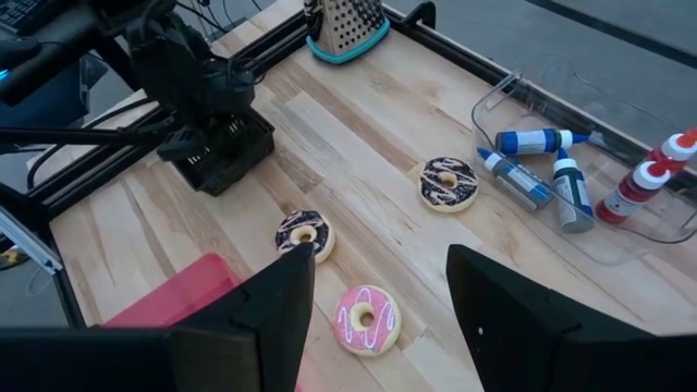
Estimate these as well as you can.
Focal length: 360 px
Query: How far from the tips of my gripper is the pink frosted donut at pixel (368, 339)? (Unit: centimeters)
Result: 33.4 cm
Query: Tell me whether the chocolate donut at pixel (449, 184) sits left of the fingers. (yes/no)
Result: no
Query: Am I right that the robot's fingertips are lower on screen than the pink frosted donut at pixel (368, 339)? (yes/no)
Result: no
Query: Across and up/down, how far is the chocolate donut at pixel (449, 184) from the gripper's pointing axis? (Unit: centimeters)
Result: 13.0 cm right, 10.2 cm down
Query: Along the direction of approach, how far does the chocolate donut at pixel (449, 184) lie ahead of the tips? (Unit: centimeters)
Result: 37.8 cm
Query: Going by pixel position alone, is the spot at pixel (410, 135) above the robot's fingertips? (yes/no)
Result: yes
